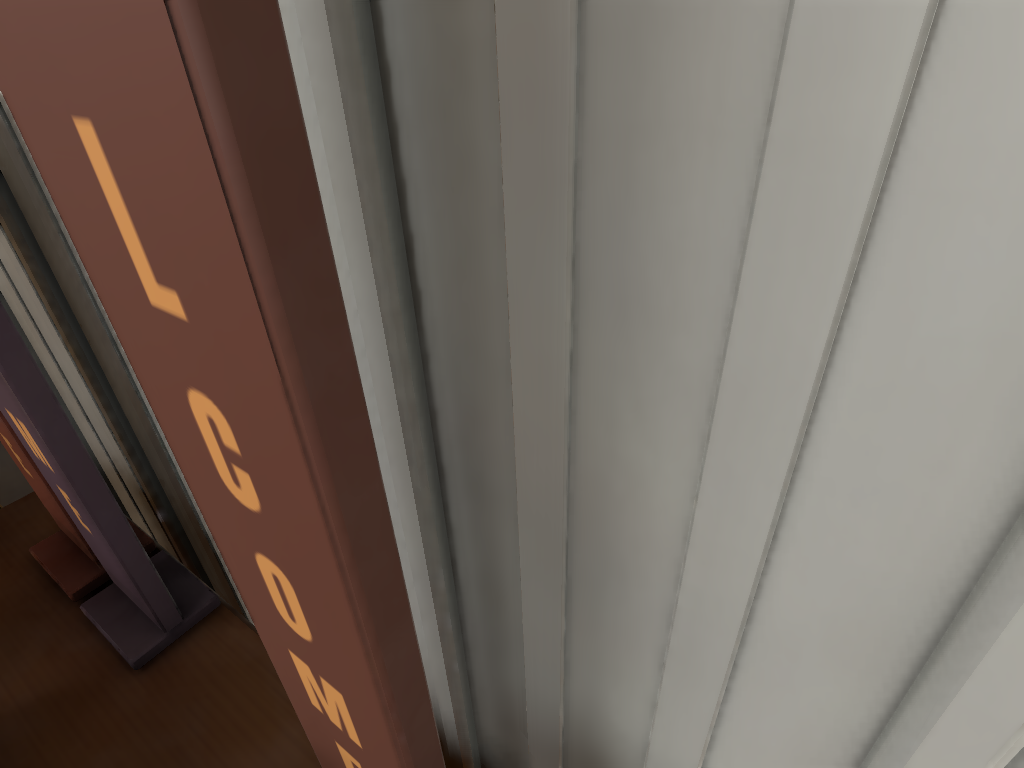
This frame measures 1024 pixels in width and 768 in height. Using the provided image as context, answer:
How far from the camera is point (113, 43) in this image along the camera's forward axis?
4.05 inches

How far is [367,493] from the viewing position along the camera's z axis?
155 millimetres

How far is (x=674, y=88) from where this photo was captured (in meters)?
0.140

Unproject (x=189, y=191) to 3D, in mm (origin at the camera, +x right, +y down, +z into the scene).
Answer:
(-63, -38, 112)

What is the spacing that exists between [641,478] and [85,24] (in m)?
0.191

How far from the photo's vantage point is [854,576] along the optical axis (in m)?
0.176

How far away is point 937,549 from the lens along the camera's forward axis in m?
0.156

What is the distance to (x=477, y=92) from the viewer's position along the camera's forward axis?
17.3 cm

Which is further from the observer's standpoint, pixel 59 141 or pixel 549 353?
pixel 549 353

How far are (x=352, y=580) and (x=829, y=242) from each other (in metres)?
0.152

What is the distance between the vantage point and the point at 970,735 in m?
0.163

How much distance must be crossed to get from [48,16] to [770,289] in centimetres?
16.7

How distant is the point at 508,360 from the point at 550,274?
46 mm

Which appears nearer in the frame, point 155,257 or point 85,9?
point 85,9

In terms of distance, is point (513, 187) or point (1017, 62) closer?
point (1017, 62)

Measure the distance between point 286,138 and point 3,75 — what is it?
91 mm

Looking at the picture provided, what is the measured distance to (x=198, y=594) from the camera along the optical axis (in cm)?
53.4

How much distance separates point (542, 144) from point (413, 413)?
0.137 metres

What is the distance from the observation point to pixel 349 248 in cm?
22.4

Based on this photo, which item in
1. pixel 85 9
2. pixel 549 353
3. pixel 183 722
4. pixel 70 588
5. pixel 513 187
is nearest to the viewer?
pixel 85 9

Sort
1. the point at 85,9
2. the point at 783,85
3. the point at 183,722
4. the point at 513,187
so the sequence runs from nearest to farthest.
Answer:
the point at 85,9 → the point at 783,85 → the point at 513,187 → the point at 183,722

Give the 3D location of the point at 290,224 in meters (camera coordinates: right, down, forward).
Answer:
(-0.043, -0.031, 0.112)

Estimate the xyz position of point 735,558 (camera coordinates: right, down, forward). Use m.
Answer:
(0.076, 0.060, 0.196)
